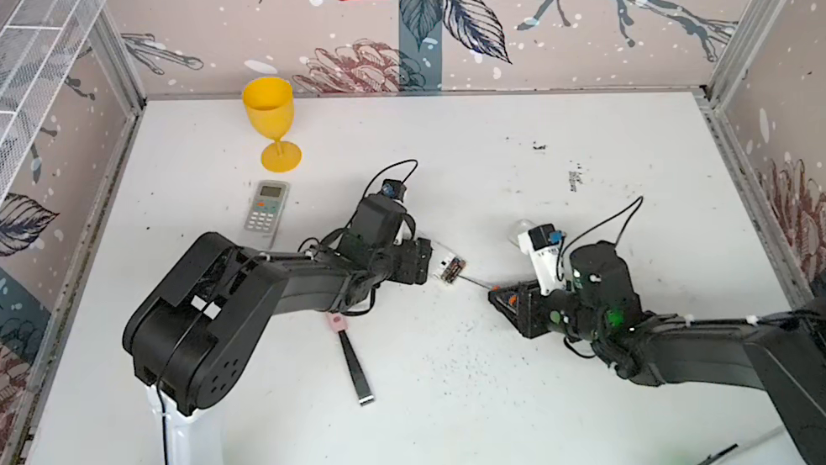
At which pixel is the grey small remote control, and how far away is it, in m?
(268, 205), 1.059 m
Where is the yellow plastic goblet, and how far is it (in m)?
(270, 100), 1.048 m
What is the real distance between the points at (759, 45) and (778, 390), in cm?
86.1
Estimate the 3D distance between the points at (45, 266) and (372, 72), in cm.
67.4
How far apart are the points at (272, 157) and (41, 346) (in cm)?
47.1
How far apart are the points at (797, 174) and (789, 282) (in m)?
0.181
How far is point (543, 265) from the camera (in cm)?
84.3
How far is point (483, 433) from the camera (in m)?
0.842
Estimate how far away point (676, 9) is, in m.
1.145
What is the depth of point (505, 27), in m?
1.174
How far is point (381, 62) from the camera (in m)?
1.230
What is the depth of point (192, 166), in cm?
113.2
